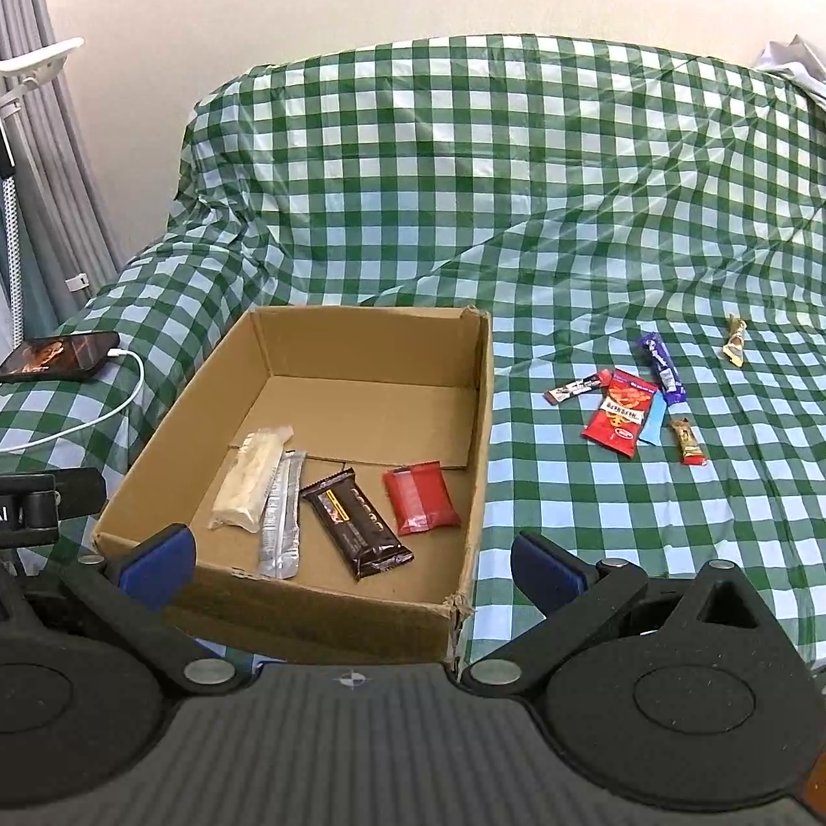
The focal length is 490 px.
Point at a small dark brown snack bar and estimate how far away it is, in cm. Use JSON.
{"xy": [352, 522], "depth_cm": 42.2}
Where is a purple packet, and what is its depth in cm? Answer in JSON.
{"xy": [663, 367], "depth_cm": 54.1}
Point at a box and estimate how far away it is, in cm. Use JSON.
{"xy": [375, 390], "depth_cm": 58.5}
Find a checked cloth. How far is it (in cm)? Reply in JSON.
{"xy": [594, 194], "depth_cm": 63.8}
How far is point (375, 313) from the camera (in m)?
0.537
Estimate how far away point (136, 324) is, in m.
0.556
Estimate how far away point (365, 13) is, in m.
0.673
